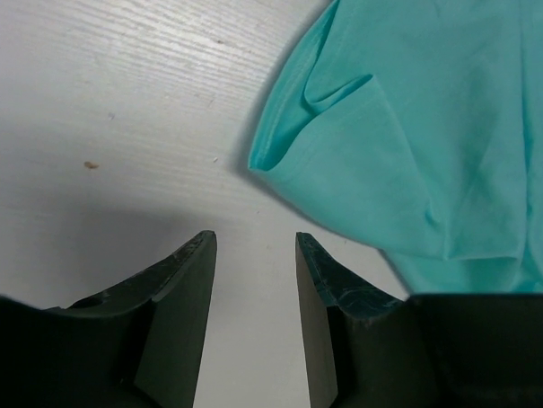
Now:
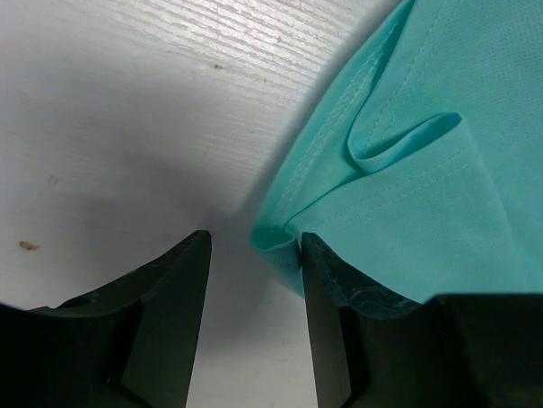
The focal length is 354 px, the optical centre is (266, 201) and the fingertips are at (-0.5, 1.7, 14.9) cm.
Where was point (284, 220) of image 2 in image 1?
[268, 147]
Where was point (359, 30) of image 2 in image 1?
[306, 21]
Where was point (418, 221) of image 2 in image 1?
[352, 149]
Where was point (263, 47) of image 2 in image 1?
[248, 30]
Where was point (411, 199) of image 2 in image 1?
[347, 131]
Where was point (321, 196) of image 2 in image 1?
[289, 131]
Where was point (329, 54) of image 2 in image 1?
[289, 36]
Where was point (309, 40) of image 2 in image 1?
[276, 26]
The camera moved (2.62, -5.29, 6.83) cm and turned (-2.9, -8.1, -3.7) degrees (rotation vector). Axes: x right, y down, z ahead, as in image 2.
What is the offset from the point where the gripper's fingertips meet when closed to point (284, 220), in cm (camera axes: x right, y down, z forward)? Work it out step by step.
In image 1: (268, 147)
Lens distortion: small
Corrected for the turn = (268, 147) rotated by (2.9, 8.1, 3.7) degrees = (323, 130)
Disparity in y = 130 − 220 = -90 px
Pixels from centre = 130 − 201 = -71 px
Depth = (focal length × move down − pixels from centre × move ahead) ÷ disparity = (354 × (-5.29) − (-71) × 6.83) ÷ (-90) = (-1872.66 − (-484.93)) ÷ (-90) = -1387.73 ÷ (-90) = 15.4 cm
Right of the camera = (x − centre x) × depth ÷ focal length = (284 − 266) × 15.4 ÷ 354 = 0.8 cm
Down from the camera = (y − centre y) × depth ÷ focal length = (220 − 201) × 15.4 ÷ 354 = 0.8 cm
Offset = (right, down, depth) − fingertips = (0.8, 0.8, 15.4) − (-0.5, 1.7, 14.9) = (1.3, -0.9, 0.5) cm
Between the fingers? maybe
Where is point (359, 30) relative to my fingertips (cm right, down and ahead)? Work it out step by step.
In image 1: (306, 21)
Lens distortion: small
Corrected for the turn = (306, 21) rotated by (2.9, 8.1, 3.7) degrees = (373, -3)
Disparity in y = -3 − 30 = -33 px
Pixels from centre = -3 − 201 = -204 px
Depth = (focal length × move down − pixels from centre × move ahead) ÷ disparity = (354 × (-5.29) − (-204) × 6.83) ÷ (-33) = (-1872.66 − (-1393.32)) ÷ (-33) = -479.34 ÷ (-33) = 14.5 cm
Right of the camera = (x − centre x) × depth ÷ focal length = (359 − 266) × 14.5 ÷ 354 = 3.8 cm
Down from the camera = (y − centre y) × depth ÷ focal length = (30 − 201) × 14.5 ÷ 354 = -7.0 cm
Offset = (right, down, depth) − fingertips = (3.8, -7.0, 14.5) − (-0.5, 1.7, 14.9) = (4.3, -8.7, -0.4) cm
Between the fingers? no
